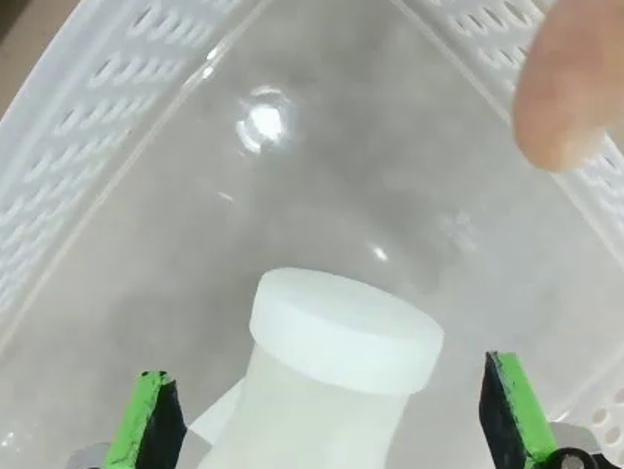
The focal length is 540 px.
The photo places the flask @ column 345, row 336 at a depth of 126 mm.
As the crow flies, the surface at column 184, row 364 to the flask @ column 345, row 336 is 83 mm.
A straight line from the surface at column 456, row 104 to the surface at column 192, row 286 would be 102 mm long.
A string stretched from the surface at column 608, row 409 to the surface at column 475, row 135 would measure 121 mm.
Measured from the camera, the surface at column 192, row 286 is 175 mm away.
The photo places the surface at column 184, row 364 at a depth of 185 mm.
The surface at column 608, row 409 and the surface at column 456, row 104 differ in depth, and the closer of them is the surface at column 456, row 104.
